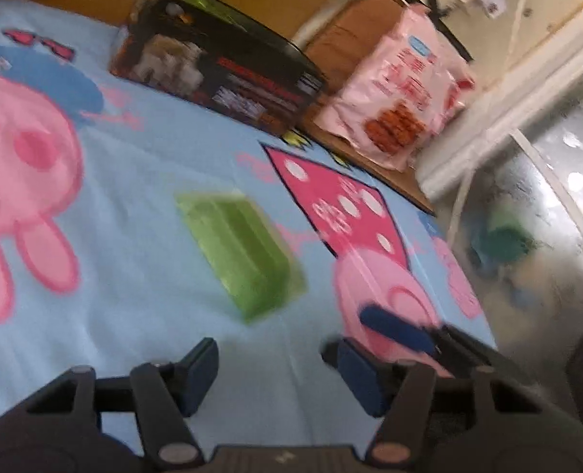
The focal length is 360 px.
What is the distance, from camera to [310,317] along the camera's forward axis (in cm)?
23.0

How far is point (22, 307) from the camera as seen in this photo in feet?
0.38

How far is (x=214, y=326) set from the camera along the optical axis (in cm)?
17.7

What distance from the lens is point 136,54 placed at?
248 mm

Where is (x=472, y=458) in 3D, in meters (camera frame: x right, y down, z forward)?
(0.034, 0.041, 0.051)

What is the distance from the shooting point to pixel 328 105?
1.612 ft

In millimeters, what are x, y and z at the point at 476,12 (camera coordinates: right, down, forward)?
(296, -366, 436)

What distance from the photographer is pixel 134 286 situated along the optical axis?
160 millimetres

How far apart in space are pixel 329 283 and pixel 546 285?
0.55 metres

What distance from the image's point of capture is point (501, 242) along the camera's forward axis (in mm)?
639

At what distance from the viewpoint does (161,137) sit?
0.798 ft

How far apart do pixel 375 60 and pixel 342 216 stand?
0.25 metres

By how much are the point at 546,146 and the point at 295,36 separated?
21.15 inches

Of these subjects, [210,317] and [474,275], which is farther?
[474,275]

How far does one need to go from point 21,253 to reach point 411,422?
0.16 m

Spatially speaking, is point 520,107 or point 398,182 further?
point 520,107

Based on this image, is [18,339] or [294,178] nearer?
[18,339]

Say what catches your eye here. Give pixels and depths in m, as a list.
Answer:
- green snack packet [239, 255]: 0.197 m
- light-blue cartoon-pig sheet [141, 182]: 0.203 m
